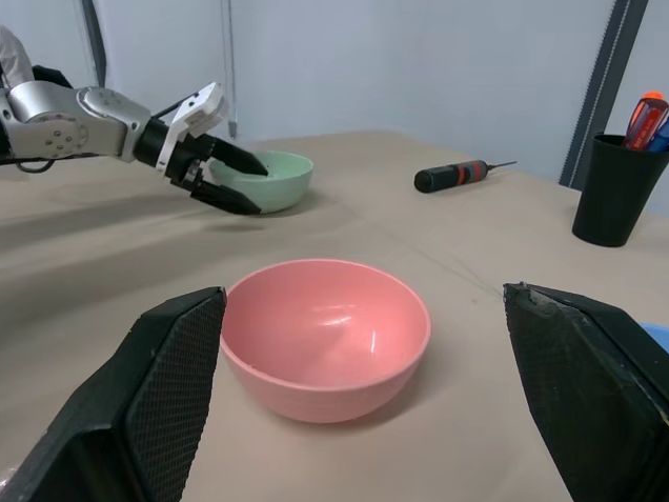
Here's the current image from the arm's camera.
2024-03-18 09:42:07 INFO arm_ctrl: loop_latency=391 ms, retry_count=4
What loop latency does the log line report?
The log line reports a loop latency of 391 ms.
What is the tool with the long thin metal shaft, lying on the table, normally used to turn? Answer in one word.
Screws
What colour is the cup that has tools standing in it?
Black
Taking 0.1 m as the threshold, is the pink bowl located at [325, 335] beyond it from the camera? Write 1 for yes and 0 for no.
1
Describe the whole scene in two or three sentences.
Seen from between two dark gripper fingers, a pink bowl sits on a pale tabletop. Behind it, another robot arm reaches its black gripper to a light green bowl on the left, while a screwdriver and a black cup holding tools are towards the right. Pale panels form the background.
